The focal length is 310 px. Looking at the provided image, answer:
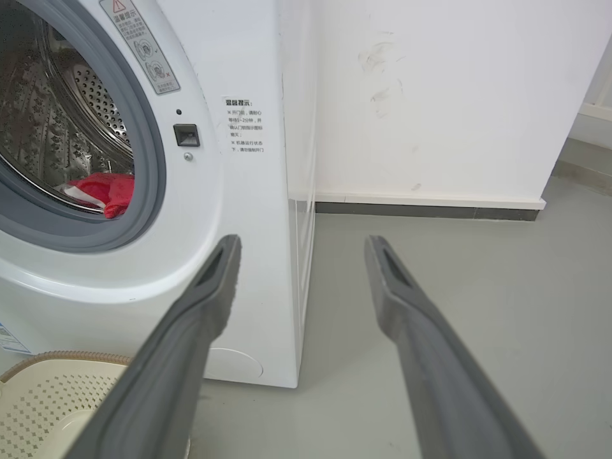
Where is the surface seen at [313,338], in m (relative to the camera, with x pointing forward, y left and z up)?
(0.676, -0.015, -0.235)

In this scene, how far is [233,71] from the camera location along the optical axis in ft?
0.811

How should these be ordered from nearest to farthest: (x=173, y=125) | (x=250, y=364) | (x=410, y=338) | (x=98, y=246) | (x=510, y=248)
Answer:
(x=410, y=338) < (x=173, y=125) < (x=98, y=246) < (x=250, y=364) < (x=510, y=248)

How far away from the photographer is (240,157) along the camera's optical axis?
0.292 meters

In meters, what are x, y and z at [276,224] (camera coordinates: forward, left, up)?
(0.337, 0.032, 0.006)

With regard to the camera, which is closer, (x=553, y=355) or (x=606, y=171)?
(x=553, y=355)

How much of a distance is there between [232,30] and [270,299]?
0.999ft

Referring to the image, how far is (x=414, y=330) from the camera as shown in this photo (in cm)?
7.7

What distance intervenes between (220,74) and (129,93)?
0.101 metres

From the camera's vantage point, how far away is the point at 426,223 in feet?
3.253

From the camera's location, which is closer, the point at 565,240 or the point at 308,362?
the point at 308,362

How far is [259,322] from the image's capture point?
1.471 ft

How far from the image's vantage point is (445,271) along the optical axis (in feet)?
2.708

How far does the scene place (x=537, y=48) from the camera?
28.09 inches

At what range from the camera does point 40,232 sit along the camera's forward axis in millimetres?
413

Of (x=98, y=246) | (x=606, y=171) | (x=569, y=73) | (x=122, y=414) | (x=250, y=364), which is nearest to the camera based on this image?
(x=122, y=414)

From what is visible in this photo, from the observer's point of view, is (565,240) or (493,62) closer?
(493,62)

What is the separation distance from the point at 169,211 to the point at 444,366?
36.0 cm

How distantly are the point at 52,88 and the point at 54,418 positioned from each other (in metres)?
0.642

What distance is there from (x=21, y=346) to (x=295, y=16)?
763 mm

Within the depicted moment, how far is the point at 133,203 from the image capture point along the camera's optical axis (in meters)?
0.361

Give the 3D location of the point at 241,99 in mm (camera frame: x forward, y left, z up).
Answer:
(261, 54, 110)

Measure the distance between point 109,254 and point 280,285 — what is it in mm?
243
